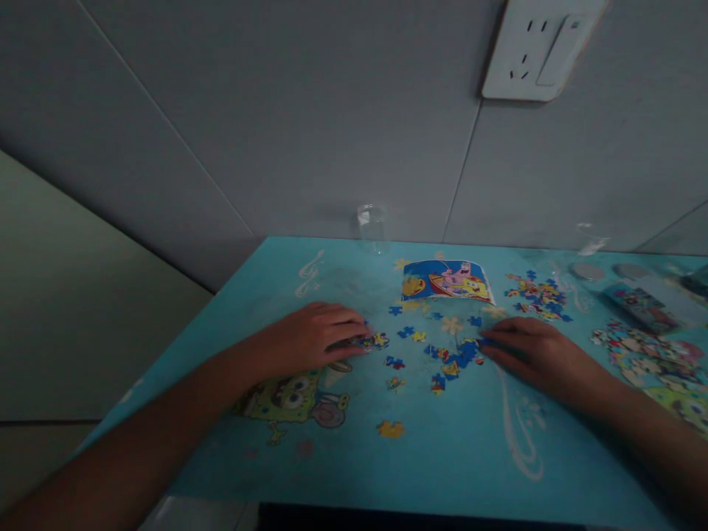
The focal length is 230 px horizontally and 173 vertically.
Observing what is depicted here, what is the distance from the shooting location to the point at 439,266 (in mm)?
369

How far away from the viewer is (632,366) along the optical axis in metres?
0.23

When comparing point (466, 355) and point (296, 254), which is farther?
point (296, 254)

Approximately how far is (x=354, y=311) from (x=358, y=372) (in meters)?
0.10

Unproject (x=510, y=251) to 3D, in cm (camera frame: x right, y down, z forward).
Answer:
(31.3, -3.8, 41.1)

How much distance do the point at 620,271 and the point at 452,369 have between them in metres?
0.41

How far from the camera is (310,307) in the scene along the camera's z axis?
30.6cm

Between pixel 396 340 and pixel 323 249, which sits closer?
pixel 396 340

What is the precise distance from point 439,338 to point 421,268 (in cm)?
15.3

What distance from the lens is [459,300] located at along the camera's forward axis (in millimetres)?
335

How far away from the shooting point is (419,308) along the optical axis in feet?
1.12

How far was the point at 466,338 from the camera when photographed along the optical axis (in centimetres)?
29.2

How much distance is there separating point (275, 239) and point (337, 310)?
0.995ft

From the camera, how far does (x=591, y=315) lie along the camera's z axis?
288mm

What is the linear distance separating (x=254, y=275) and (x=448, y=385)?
14.86 inches

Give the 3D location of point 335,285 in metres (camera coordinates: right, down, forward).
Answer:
(-0.028, 0.044, 0.399)

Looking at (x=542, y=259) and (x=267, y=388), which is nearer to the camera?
(x=267, y=388)

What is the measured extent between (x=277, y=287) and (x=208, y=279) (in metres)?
0.32

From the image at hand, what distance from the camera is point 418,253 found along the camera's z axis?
44.2cm

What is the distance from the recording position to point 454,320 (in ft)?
1.04

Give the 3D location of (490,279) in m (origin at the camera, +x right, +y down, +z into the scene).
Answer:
(0.239, 0.033, 0.365)
